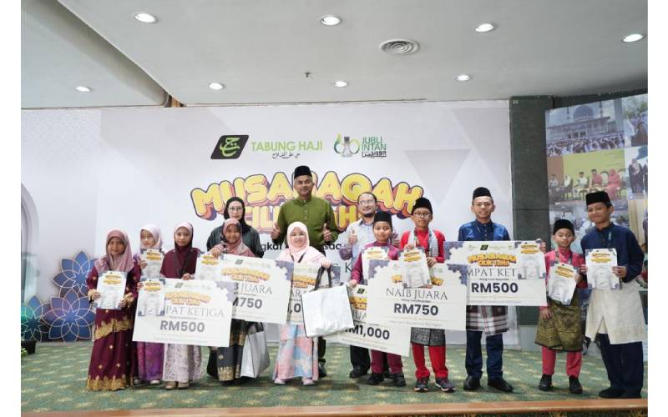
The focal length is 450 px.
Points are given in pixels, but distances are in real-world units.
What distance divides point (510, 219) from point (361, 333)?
327 cm

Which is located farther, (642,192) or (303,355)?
(642,192)

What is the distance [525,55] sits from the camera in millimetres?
4770

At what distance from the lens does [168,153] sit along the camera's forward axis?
6141 millimetres

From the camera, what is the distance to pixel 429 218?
3.79 metres

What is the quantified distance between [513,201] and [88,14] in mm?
5109

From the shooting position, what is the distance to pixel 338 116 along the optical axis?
6121 mm

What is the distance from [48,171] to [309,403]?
16.7 feet

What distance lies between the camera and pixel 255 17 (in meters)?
4.00

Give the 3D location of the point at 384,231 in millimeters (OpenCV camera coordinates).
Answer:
(421, 192, 3789)

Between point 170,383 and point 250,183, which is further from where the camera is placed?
point 250,183

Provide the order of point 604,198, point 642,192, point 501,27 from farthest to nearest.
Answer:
point 642,192, point 501,27, point 604,198

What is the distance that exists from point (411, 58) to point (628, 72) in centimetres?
258

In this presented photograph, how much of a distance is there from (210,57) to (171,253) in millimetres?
2110

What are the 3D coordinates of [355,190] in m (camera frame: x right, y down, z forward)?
(0.28, -0.24, 6.00)

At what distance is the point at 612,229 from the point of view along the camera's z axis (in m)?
3.52

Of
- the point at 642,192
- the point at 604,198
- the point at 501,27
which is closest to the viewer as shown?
the point at 604,198

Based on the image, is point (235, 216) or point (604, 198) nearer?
point (604, 198)

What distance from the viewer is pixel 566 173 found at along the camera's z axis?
5664 mm

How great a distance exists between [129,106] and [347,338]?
460 centimetres

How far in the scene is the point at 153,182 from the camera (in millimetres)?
6113

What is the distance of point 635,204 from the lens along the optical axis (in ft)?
17.3

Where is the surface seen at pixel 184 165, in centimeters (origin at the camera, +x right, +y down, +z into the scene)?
(-202, -58, 612)
